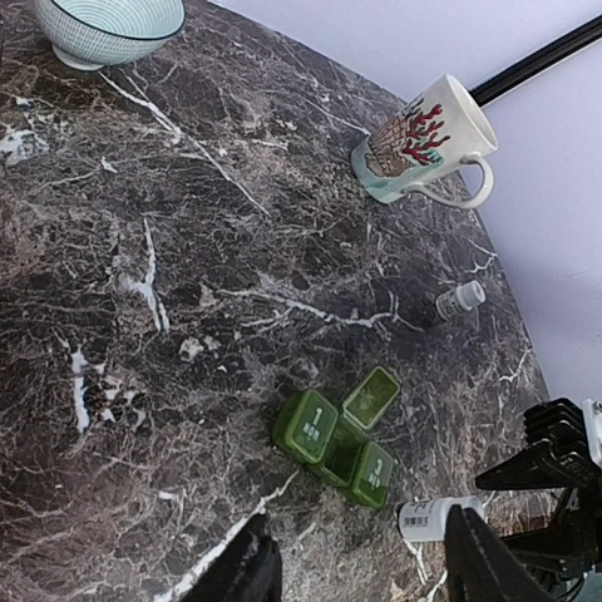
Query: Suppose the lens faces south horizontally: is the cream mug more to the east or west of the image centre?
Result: west
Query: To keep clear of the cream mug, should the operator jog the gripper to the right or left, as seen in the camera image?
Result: left
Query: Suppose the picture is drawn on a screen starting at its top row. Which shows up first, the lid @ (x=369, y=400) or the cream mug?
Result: the cream mug
